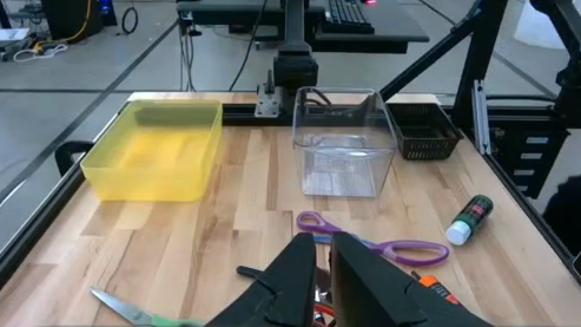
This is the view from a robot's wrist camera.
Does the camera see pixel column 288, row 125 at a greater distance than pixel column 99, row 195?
Yes.
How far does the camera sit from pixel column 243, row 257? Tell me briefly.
Somewhere near 50.5 centimetres.
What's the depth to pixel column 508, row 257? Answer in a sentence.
The camera is 50.8 centimetres from pixel column 508, row 257.
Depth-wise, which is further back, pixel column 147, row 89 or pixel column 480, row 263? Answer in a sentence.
Pixel column 147, row 89 is farther.
